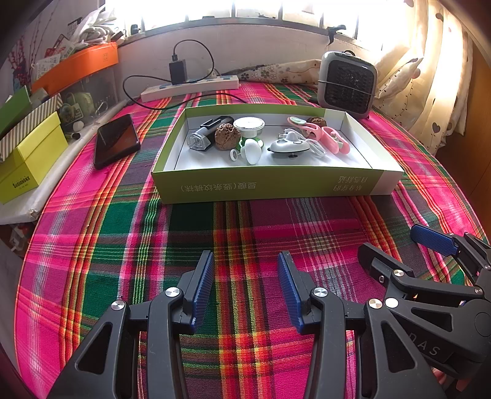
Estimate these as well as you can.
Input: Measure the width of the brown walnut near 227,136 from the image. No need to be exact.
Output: My estimate is 3cm.
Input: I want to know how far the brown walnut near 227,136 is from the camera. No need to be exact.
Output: About 19cm.
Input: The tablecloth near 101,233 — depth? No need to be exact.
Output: Close to 14cm.
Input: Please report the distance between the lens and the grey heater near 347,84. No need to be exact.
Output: Close to 27cm.
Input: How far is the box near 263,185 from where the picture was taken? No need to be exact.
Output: 15cm from the camera.
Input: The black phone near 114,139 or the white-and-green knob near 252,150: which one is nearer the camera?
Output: I'd say the white-and-green knob.
